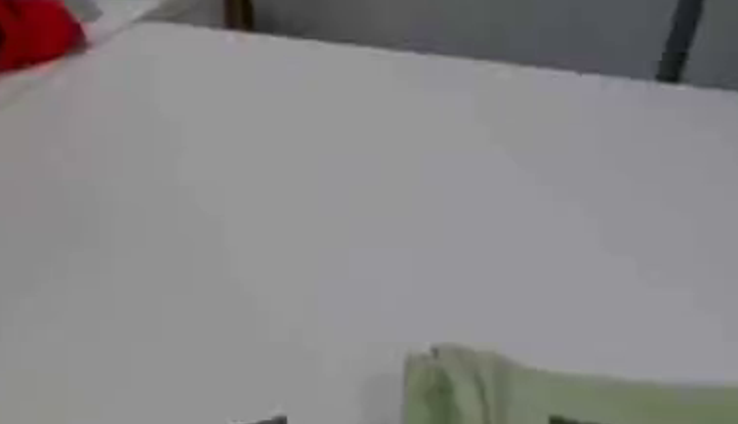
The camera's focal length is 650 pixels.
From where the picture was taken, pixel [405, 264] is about 37.9 cm away.
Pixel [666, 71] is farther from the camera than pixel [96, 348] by 150.3 cm.
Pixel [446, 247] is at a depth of 39.7 cm.
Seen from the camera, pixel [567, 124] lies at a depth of 55.1 cm.
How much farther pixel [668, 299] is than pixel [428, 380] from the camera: 7.1 cm.
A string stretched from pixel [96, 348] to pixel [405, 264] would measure 17.2 cm.
